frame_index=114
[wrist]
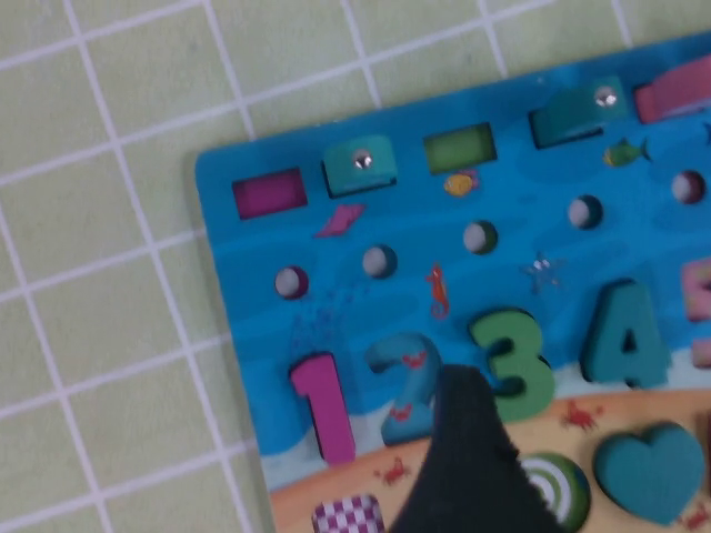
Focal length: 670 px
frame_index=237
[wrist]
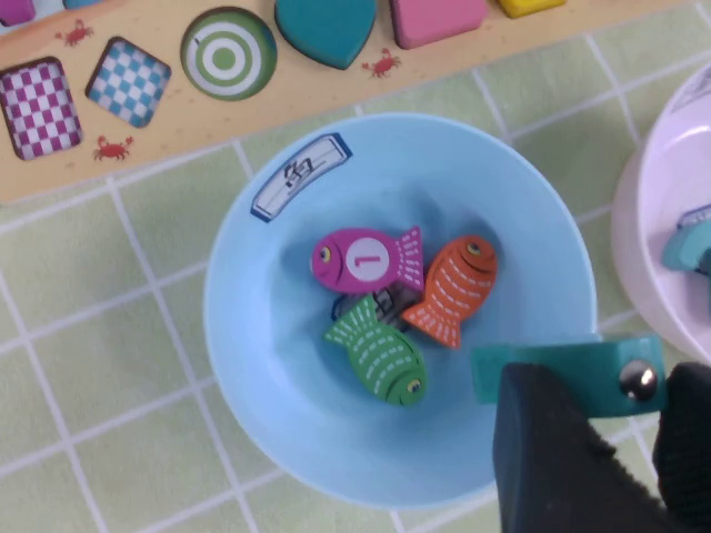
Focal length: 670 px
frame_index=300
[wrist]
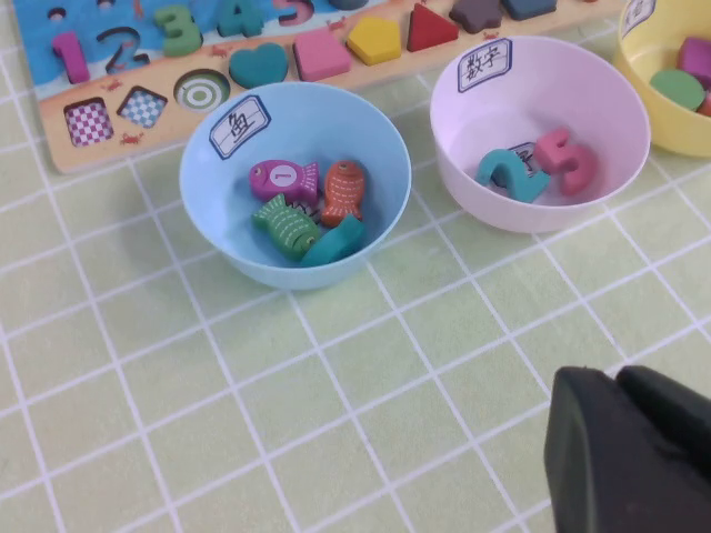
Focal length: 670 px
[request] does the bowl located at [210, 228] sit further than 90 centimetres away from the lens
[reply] No
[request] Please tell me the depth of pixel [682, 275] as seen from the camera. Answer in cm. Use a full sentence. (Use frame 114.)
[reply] From where the picture was taken, pixel [682, 275] is about 25.4 centimetres away.
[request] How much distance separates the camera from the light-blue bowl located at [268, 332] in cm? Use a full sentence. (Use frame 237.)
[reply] From where the picture was taken, the light-blue bowl located at [268, 332] is about 24.6 centimetres away.
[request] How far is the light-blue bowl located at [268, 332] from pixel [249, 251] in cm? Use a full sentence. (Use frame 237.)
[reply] Going straight from the light-blue bowl located at [268, 332] to pixel [249, 251] covers 3.3 centimetres.
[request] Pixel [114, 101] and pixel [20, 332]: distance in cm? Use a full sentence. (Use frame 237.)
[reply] The estimated distance from pixel [20, 332] to pixel [114, 101] is 9.2 centimetres.
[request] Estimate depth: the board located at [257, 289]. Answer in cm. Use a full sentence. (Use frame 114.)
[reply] The distance between the lens and the board located at [257, 289] is 25.0 centimetres.
